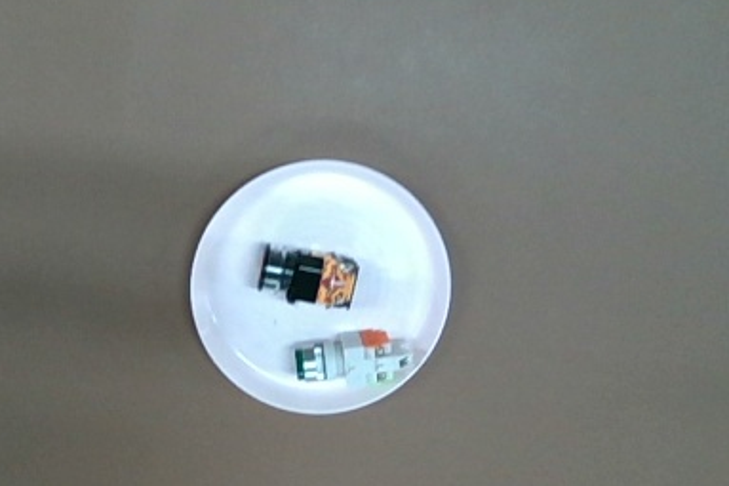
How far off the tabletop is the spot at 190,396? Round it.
Approx. 0.00 metres.
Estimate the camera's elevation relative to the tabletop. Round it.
Approx. 0.52 metres.
